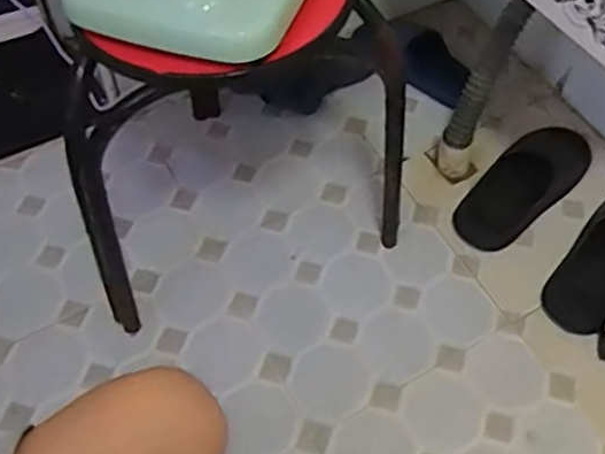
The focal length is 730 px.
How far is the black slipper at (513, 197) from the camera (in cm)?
106.2
